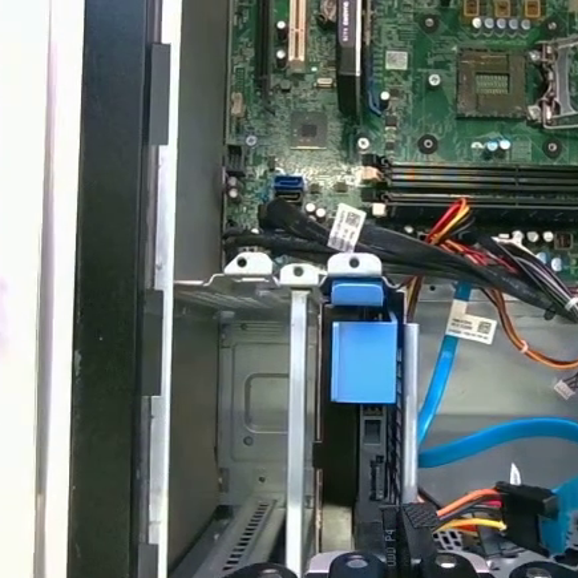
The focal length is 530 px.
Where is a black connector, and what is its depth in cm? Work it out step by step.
Location: (528, 504)
Edge pixels: (515, 543), (530, 487)
Size in pixels = √((530 − 515)² + (543 − 487)²) = 58 px
Real size ≈ 1.5 cm
Depth = focal length × real size ÷ size in pixels = 530 × 1.5 ÷ 58 = 13.7 cm
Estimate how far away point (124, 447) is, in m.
0.15
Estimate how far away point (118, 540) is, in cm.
15.0
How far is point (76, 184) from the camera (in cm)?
15.4
